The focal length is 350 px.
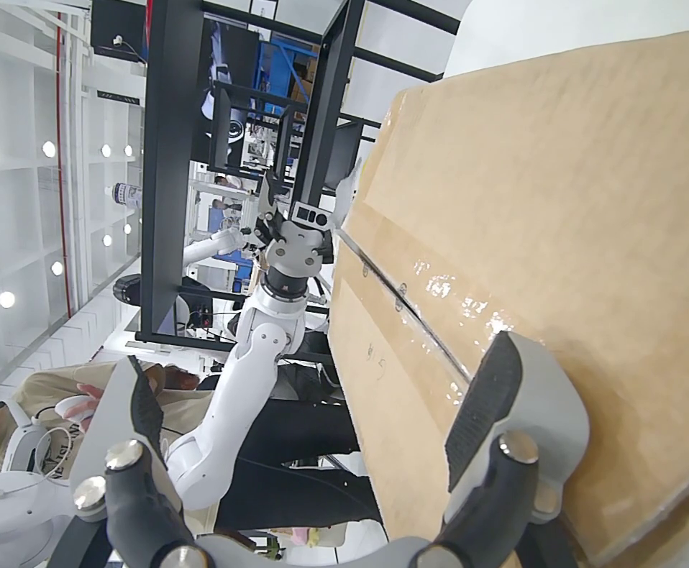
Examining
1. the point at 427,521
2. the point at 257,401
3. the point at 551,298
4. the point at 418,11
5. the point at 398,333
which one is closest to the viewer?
the point at 551,298

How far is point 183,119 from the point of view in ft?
2.764

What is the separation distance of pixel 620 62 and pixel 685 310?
75 mm

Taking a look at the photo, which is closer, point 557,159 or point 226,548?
point 226,548

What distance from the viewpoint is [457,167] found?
173 mm

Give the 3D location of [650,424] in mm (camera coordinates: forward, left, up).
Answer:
(73, -67, -31)

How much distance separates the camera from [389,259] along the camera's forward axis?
0.244 m

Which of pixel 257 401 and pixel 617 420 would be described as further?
pixel 257 401

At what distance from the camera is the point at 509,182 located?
0.440 feet

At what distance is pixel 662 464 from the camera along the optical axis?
6.7 centimetres

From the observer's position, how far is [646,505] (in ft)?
0.225

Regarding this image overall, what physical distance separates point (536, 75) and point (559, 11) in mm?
335

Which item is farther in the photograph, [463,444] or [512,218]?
[512,218]

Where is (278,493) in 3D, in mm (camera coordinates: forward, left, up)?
(804, 164, -529)

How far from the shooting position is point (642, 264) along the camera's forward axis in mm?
83

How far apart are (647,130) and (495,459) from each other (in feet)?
0.294

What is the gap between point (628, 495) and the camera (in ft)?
0.231

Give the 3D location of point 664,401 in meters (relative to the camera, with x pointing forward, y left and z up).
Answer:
(0.071, -0.068, -0.025)

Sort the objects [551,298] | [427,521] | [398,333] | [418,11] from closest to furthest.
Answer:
[551,298] < [427,521] < [398,333] < [418,11]

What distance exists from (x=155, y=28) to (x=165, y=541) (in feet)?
2.637

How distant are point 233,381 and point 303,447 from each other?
1.601 feet

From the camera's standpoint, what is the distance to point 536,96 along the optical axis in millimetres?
131

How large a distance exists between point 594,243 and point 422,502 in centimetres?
12.4
